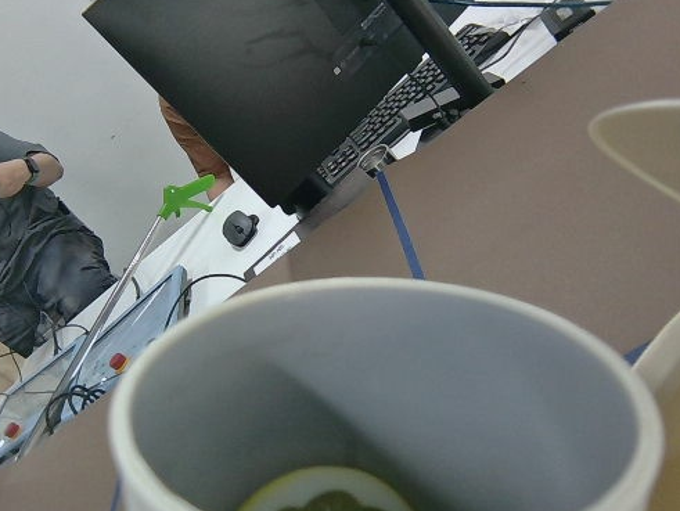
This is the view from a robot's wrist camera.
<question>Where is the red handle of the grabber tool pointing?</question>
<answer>The handle is green, pointing right.</answer>
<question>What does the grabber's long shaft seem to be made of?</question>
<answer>The shaft seems to be made of metal.</answer>
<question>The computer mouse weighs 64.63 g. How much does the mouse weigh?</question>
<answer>The mouse weighs 64.63 g.</answer>
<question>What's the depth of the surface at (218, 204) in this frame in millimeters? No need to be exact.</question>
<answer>Along the camera's viewing axis, the surface at (218, 204) is 1448mm out.</answer>
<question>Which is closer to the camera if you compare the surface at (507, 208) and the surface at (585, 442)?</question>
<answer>In the comparison between the surface at (507, 208) and the surface at (585, 442), the closer to the camera is the surface at (585, 442).</answer>
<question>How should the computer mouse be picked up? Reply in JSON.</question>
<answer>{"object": "computer mouse", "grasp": "hold it gently by its sides", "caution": "avoid pressing the buttons"}</answer>
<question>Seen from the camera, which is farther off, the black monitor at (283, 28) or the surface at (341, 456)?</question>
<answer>Between the black monitor at (283, 28) and the surface at (341, 456), the more distant from the lens is the black monitor at (283, 28).</answer>
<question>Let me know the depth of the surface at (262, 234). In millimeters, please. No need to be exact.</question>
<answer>The camera depth at the surface at (262, 234) is 1155mm.</answer>
